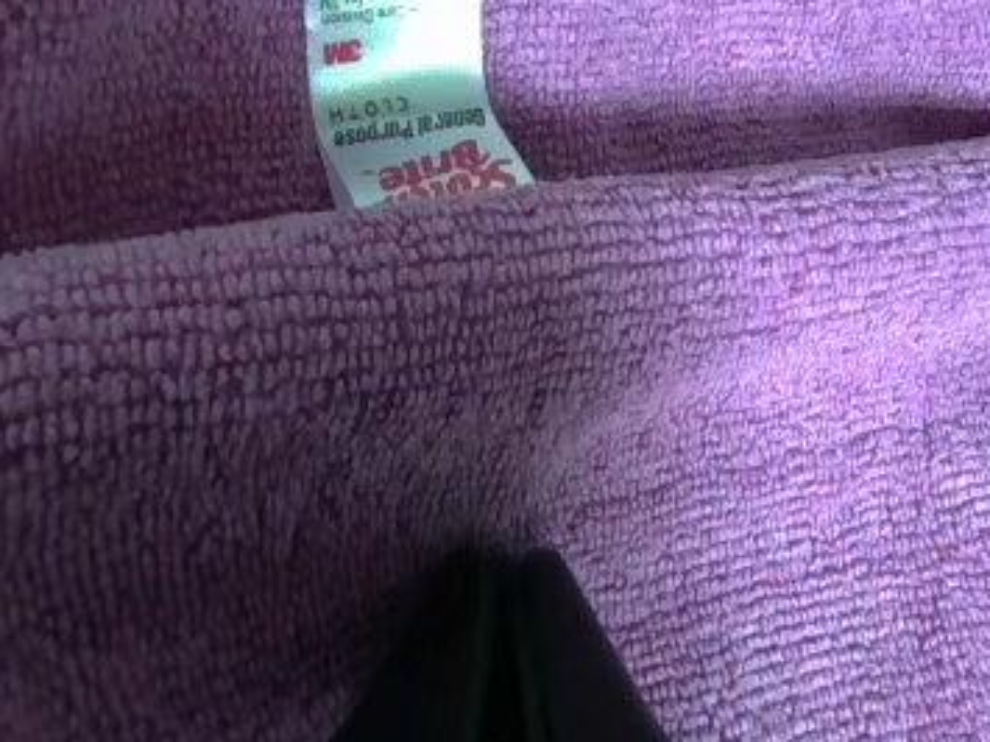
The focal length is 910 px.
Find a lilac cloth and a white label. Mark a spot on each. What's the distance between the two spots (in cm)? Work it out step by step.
Lilac cloth: pixel (918, 408), depth ≈ 11.4 cm
White label: pixel (411, 132), depth ≈ 9.8 cm
Gap in the image plane ≈ 7.1 cm
Depth gap = 11.4 − 9.8 = 1.6 cm
Straight-line distance = √(gap in the image plane² + depth gap²) = √(7.1² + 1.6²) = 7.3 cm
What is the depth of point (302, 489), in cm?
7.7
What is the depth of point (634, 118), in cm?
11.1
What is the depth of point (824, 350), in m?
0.10
